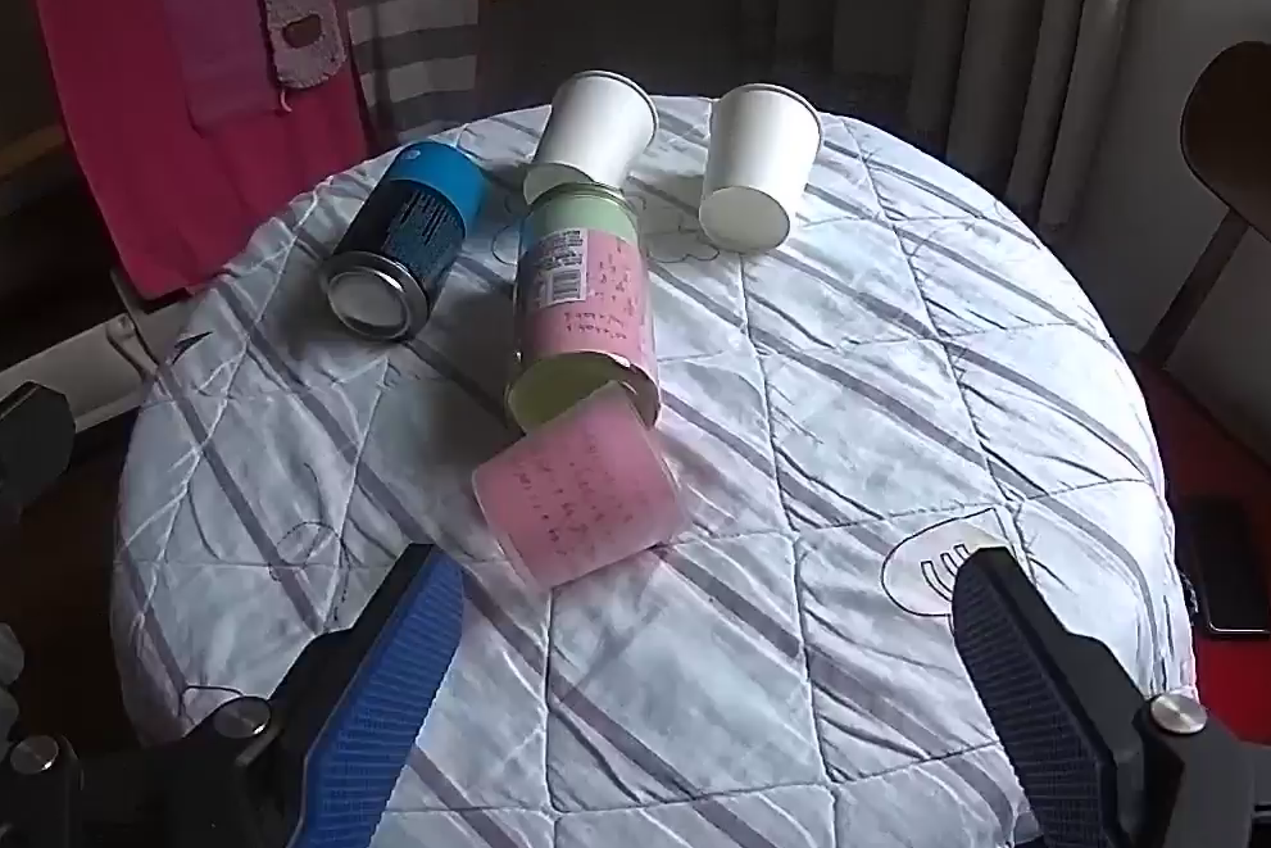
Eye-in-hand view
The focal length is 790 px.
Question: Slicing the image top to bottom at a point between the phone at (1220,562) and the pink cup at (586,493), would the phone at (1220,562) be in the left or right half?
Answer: Right.

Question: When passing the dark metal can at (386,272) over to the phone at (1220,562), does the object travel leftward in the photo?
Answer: No.

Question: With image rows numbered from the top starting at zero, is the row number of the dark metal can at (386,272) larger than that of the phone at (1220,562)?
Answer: No.

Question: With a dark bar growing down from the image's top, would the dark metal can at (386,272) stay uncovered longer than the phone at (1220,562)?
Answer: No.

